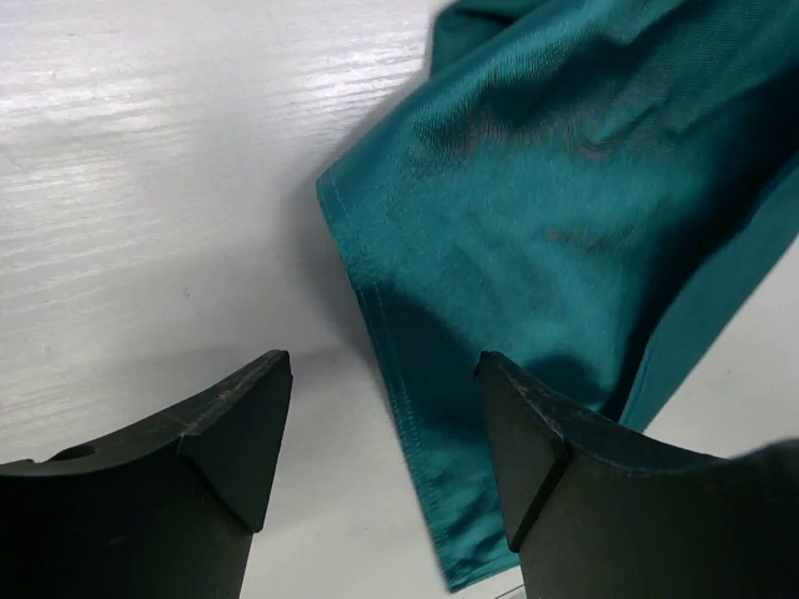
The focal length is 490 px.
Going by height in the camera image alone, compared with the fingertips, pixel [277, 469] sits lower.
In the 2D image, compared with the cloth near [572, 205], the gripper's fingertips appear lower.
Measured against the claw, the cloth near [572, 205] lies right.
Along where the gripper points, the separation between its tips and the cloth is 0.07 metres.
